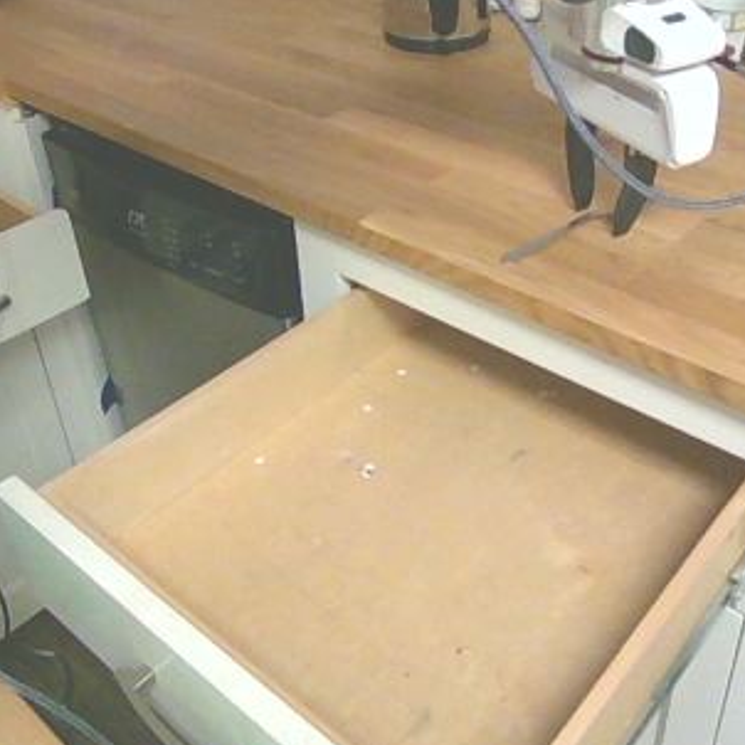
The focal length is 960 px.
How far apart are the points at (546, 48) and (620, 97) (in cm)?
10.2
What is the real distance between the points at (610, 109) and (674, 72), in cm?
8.5
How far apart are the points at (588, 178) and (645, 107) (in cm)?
14.2
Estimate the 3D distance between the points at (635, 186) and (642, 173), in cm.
1.6
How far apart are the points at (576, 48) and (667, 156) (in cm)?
13.1
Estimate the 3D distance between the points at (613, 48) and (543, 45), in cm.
12.2
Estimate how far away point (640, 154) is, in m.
0.78
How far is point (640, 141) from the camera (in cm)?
76.6
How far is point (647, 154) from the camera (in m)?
0.77
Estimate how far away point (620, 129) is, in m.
0.78
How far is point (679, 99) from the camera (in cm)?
70.6
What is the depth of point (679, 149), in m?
0.73
